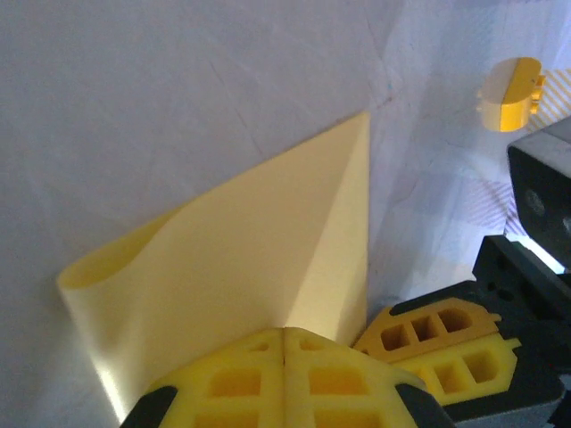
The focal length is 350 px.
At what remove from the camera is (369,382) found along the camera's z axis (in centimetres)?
6.4

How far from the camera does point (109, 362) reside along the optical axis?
5.9cm

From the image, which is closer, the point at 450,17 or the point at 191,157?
the point at 191,157

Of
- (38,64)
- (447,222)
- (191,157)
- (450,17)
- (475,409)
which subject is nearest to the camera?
(38,64)

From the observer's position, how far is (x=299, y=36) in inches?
3.07

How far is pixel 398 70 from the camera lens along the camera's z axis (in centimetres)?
12.2

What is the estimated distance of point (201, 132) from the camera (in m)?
0.063

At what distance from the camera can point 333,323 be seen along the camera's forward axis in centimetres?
12.3

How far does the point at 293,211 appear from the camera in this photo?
0.297 feet

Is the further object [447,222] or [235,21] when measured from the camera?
[447,222]

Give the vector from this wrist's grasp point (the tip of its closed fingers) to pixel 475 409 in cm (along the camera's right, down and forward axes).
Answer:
(5.9, 2.4, 1.3)

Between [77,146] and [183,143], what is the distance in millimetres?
17

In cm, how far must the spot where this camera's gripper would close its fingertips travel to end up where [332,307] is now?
3.2

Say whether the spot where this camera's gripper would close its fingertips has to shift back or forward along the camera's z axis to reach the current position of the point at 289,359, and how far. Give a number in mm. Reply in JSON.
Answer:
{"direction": "back", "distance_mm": 20}

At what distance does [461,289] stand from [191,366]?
0.383 ft

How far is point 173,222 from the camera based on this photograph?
0.063m

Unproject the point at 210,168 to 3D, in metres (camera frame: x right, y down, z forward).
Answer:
(-0.013, -0.009, 0.066)

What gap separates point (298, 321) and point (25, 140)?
0.270 ft

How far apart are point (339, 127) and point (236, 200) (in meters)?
0.042

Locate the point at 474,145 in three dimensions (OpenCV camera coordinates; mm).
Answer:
(138, -49, 247)

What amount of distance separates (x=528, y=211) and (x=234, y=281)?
121mm

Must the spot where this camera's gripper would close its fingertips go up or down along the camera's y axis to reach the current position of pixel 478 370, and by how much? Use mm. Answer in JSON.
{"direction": "down", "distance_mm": 19}

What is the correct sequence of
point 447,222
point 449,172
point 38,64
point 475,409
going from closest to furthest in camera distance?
point 38,64 < point 475,409 < point 449,172 < point 447,222

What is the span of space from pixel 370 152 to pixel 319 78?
0.130 ft

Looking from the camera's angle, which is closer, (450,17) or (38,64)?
(38,64)

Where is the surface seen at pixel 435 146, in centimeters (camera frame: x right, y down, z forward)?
(7.8, -3.5, 17.6)

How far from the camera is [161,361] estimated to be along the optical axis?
0.220 ft
